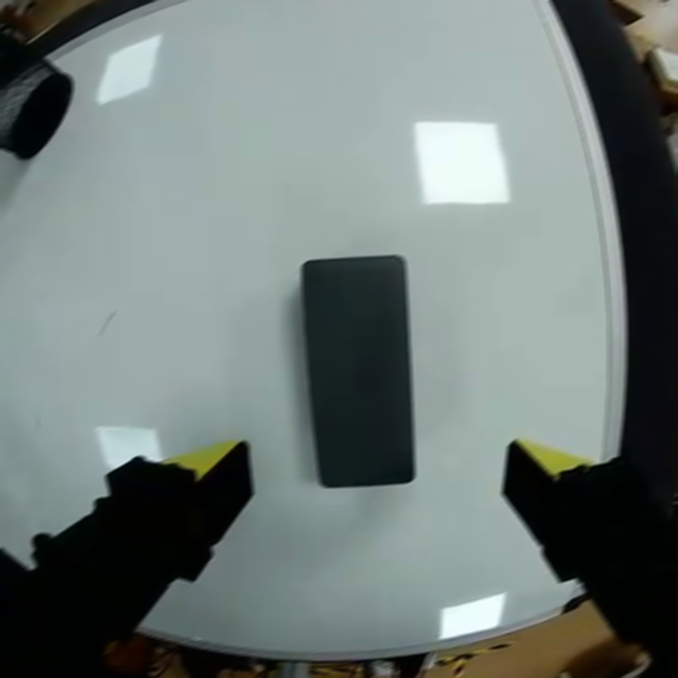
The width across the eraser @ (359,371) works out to 0.045 m.
